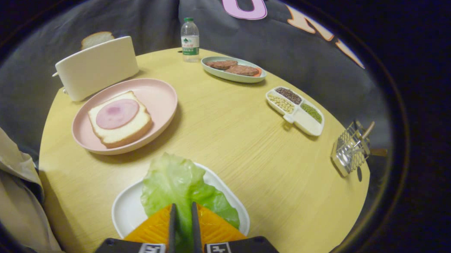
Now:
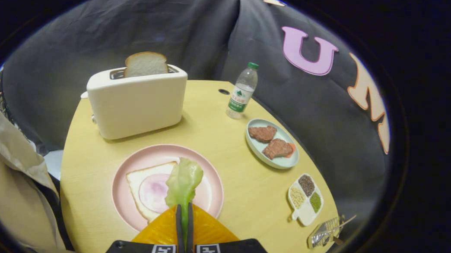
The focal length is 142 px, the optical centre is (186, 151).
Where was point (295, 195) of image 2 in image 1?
[277, 100]
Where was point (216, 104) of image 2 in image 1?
[175, 58]
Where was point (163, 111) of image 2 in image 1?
[119, 65]
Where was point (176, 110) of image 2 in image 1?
[132, 63]
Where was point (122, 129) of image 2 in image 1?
[89, 87]
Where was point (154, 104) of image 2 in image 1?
[109, 61]
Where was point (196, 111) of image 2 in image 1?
[154, 66]
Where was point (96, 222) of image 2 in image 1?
[67, 163]
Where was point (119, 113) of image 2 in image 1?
[84, 75]
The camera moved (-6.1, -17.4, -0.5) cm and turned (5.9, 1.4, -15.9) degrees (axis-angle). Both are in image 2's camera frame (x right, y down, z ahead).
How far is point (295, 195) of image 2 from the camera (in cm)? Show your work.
In image 1: (277, 100)
Lens distortion: too large to triangulate
Depth by eye ≈ 27.0 cm
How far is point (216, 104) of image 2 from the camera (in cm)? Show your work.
In image 1: (175, 58)
Lens distortion: too large to triangulate
Depth by eye ≈ 49.8 cm
